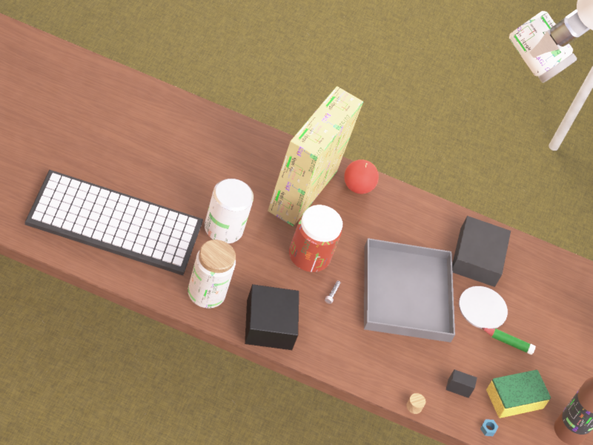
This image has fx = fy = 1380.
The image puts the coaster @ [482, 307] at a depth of nine feet.
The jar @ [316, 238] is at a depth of eight feet.
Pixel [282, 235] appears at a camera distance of nine feet.
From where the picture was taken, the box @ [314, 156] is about eight feet away.
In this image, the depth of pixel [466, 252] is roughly nine feet.
